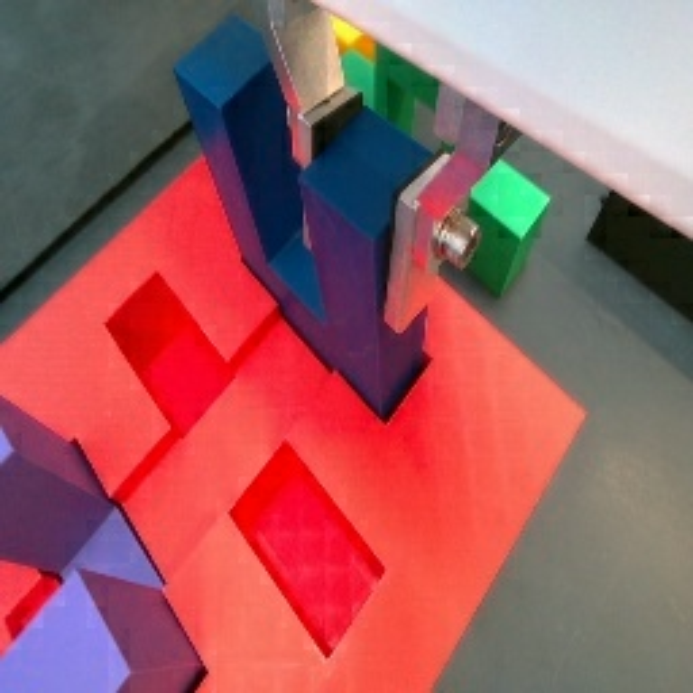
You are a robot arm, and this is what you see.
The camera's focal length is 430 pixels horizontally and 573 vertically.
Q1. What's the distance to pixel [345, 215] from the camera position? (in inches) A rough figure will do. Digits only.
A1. 5

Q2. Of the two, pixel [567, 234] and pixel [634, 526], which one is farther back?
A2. pixel [567, 234]

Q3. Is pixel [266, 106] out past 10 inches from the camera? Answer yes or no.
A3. no

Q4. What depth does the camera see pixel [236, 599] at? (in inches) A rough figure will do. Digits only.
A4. 7

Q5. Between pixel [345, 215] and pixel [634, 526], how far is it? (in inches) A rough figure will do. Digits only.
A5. 8

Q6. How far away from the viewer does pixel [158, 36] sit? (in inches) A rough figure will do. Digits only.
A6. 13

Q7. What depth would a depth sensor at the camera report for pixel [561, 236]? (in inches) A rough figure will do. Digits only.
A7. 11

